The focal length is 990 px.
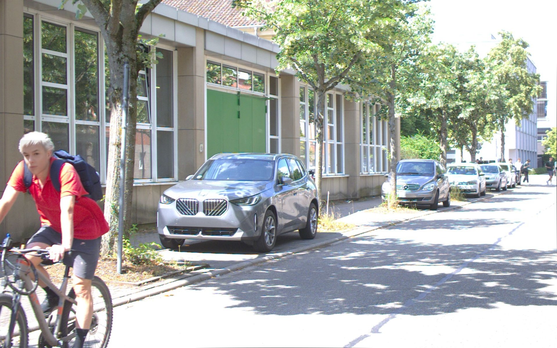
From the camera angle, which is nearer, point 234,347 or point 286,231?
point 234,347

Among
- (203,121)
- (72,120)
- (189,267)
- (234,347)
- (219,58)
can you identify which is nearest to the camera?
(234,347)

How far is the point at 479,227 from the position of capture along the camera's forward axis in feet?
75.3

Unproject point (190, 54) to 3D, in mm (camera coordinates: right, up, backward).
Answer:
(-1998, 2684, -23059)

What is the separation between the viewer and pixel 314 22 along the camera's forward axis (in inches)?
841

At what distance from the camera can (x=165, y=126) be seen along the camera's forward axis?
869 inches

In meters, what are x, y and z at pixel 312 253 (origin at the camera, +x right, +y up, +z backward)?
(0.62, -1.41, -16.94)

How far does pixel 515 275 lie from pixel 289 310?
427cm

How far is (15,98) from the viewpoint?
1587 centimetres

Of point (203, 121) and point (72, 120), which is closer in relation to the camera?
point (72, 120)

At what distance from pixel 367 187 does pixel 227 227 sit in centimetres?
2232

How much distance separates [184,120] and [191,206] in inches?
284

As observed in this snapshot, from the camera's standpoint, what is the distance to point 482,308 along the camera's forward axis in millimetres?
10342

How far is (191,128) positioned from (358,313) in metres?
13.6

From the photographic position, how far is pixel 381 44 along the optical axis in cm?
2086

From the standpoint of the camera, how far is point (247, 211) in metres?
16.0

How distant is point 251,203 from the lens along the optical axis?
16.0 meters

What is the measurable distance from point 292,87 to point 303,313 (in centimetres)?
2065

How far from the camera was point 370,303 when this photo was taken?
10.7m

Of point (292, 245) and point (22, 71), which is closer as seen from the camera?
point (22, 71)

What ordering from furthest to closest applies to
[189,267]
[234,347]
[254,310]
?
[189,267] → [254,310] → [234,347]

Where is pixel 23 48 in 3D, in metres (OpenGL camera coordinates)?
(-4.08, 1.96, -16.05)

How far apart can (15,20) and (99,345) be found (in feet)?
32.5
